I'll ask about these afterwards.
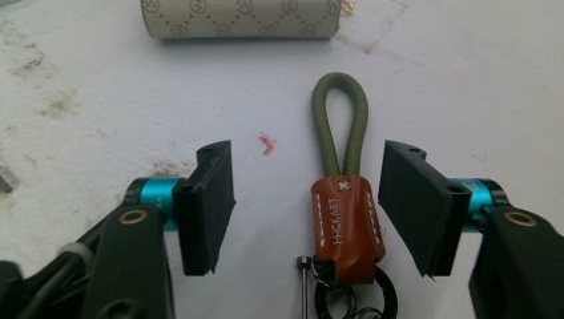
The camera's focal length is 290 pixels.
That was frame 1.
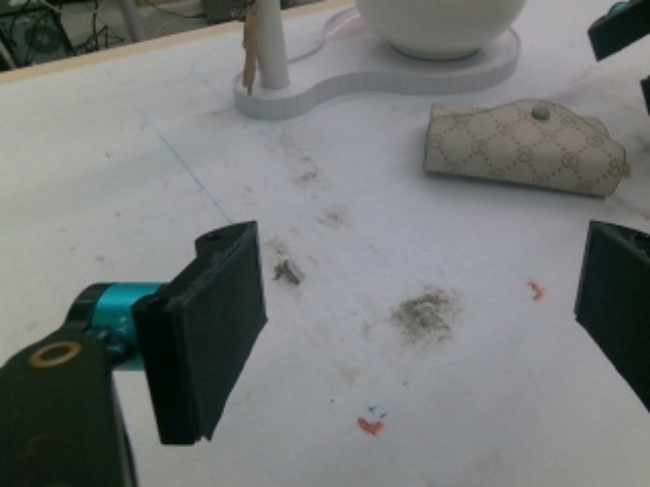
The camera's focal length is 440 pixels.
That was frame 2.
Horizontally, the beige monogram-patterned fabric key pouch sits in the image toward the right.
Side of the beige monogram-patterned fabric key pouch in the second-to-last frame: left.
